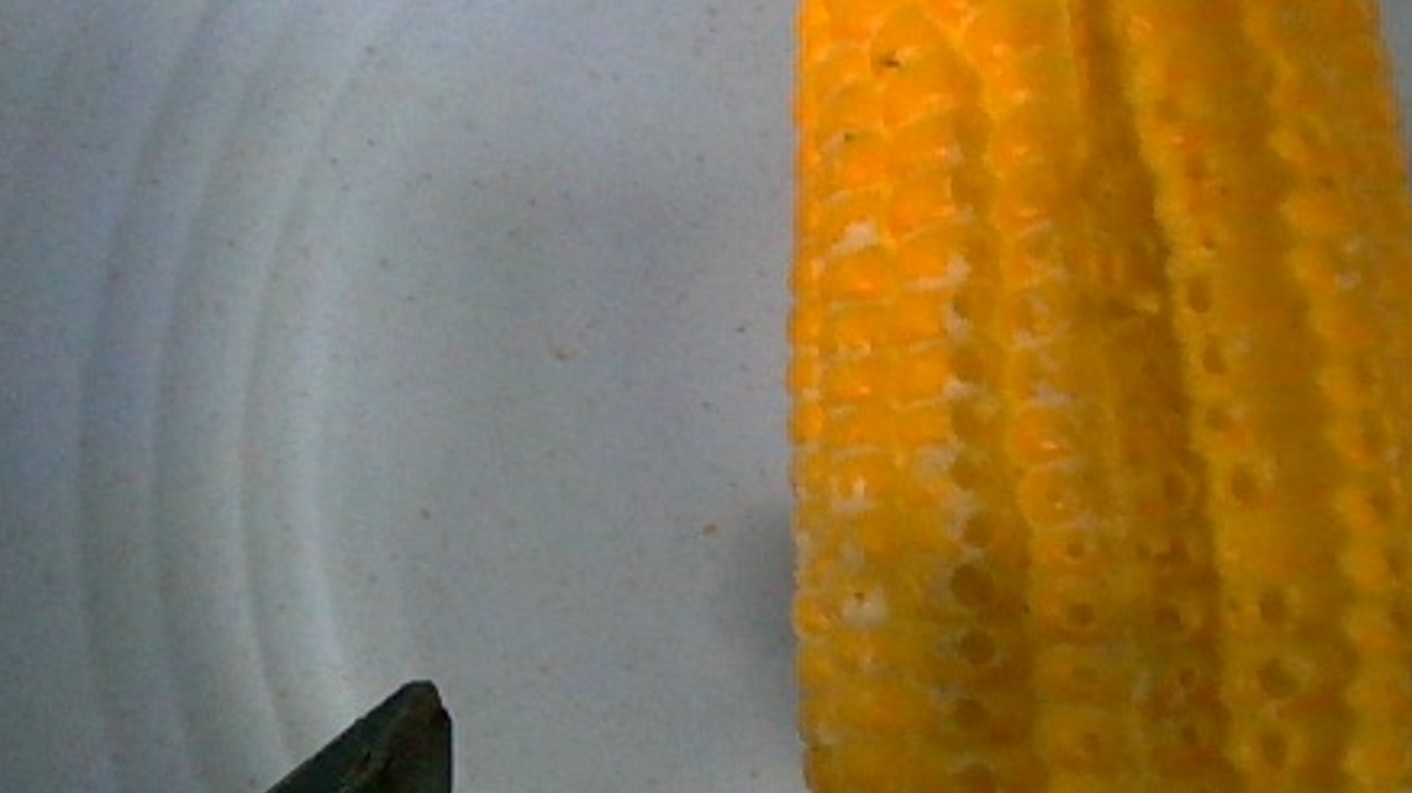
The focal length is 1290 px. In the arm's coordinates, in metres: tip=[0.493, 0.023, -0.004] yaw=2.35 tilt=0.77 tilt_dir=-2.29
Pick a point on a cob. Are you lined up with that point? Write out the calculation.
Cob: pixel (1129, 507)
Where the gripper would land, going straight down: (971, 712)
Offset right in the image: about 0.011 m
Offset up in the image: about 0.012 m
Image right, in the arm's axes = (cos(yaw), sin(yaw)) = (cos(2.35), sin(2.35)) = (-0.703, 0.711)
Image up, in the arm's axes = (-sin(yaw), cos(yaw)) = (-0.711, -0.703)
Move = offset right * image right + offset up * image up = 0.011 * (-0.703, 0.711) + 0.012 * (-0.711, -0.703) = (-0.016, -0.001) m
New position = tip + move = (0.493, 0.023) + (-0.016, -0.001) = (0.477, 0.022) m
Length of the move = sqrt((-0.016)^2 + (-0.001)^2) = 0.016 m
Lined up (within 0.02 m)? 0.016 < 0.02, so yes
